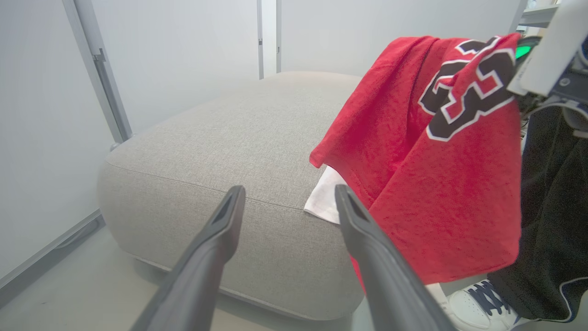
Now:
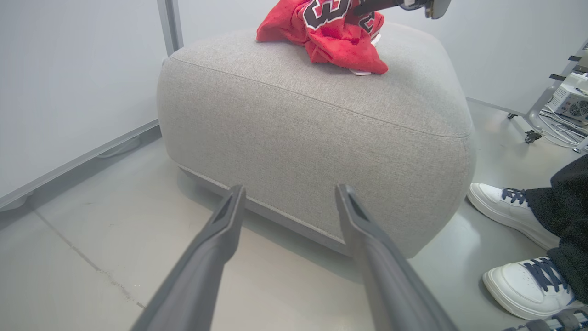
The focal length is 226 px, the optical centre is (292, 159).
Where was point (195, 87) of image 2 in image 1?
[126, 190]
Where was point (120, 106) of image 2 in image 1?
[69, 199]
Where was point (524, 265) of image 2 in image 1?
[468, 291]
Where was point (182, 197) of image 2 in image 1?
[138, 282]
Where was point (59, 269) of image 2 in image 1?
out of view
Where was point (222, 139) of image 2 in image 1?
[157, 233]
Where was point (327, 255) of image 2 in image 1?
[284, 319]
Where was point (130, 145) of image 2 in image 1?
[86, 232]
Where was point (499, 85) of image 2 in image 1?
hidden
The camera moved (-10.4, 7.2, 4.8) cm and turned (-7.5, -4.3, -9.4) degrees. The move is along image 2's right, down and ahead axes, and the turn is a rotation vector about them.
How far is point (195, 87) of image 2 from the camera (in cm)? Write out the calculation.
In image 1: (126, 190)
Lens distortion: small
Corrected for the turn = (126, 190) rotated by (7.5, 4.3, 9.4) degrees = (151, 135)
Disparity in y = 135 − 87 = 48 px
Pixels from centre = 135 − 159 = -24 px
Depth = (focal length × move down − pixels from centre × move ahead) / disparity = (226 × 7.2 − (-24) × 4.8) / 48 = (1627.2 − (-115.2)) / 48 = 1742.4 / 48 = 36.3 cm
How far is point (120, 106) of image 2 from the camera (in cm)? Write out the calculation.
In image 1: (69, 199)
Lens distortion: too large to triangulate
Depth by eye ≈ 58.6 cm
